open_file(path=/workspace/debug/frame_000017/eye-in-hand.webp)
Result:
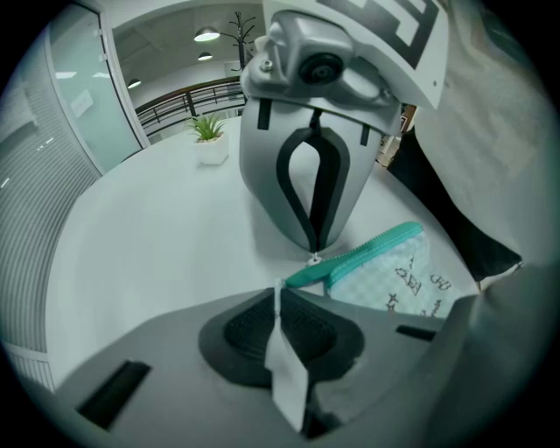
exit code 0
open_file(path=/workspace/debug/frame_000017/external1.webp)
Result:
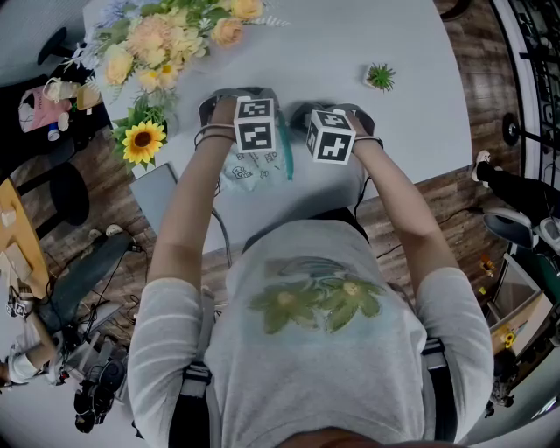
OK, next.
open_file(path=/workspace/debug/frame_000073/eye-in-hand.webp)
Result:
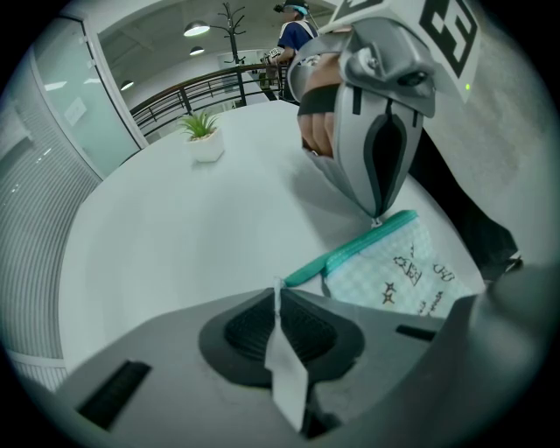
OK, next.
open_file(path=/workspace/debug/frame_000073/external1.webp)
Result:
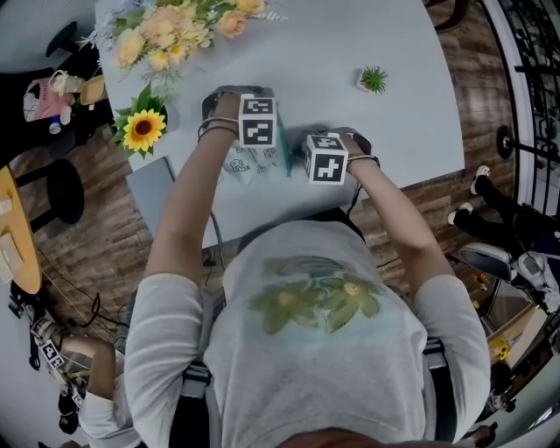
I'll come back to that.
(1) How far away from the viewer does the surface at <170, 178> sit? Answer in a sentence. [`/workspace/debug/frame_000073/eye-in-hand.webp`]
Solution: The camera sees the surface at <170, 178> at a depth of 19.1 centimetres.
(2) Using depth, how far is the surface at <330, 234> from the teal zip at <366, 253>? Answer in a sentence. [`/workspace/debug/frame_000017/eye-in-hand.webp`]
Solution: The distance separating the surface at <330, 234> and the teal zip at <366, 253> is roughly 3.7 centimetres.
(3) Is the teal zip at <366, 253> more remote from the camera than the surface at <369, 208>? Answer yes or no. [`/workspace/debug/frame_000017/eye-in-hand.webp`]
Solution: no
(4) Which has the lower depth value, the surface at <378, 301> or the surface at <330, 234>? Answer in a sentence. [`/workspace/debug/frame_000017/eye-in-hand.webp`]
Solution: Of the surface at <378, 301> and the surface at <330, 234>, the one in front from the camera's view is the surface at <378, 301>.
